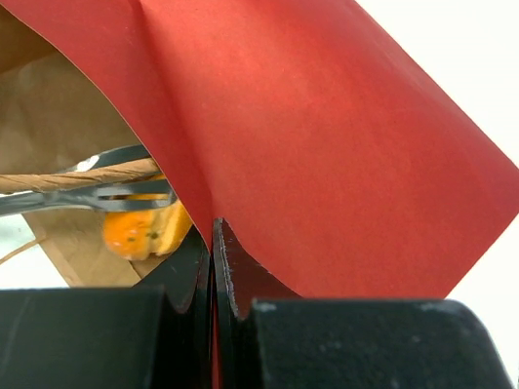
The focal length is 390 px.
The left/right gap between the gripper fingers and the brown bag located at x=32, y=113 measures 14.8 cm left.
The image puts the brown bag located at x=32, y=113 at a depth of 31.4 cm.
